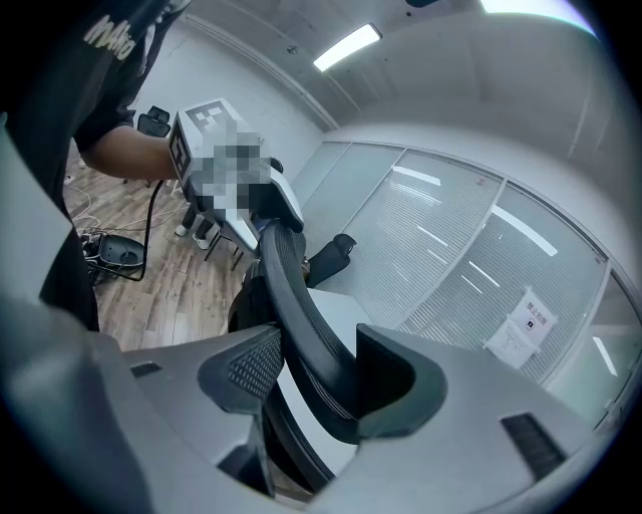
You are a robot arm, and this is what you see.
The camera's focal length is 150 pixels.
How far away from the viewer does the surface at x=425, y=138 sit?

around 127.2 cm

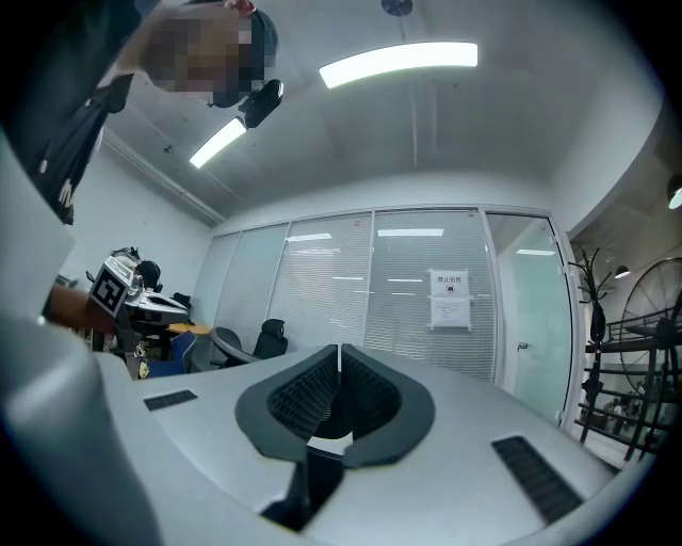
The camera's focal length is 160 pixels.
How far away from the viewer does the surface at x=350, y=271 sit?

around 153.4 cm

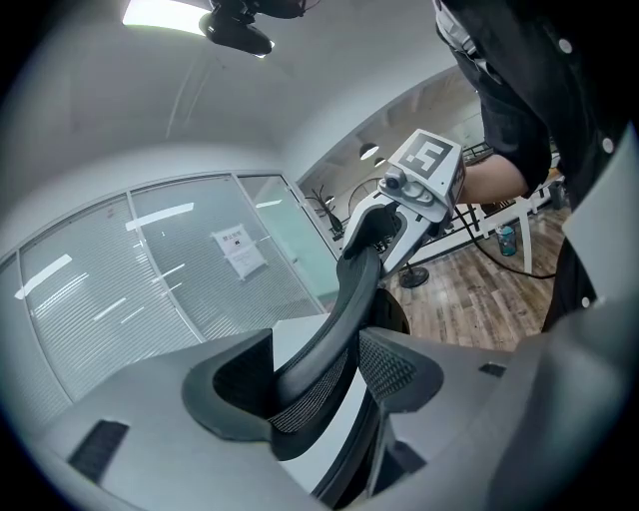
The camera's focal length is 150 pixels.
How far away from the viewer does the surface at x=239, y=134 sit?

around 179.0 cm

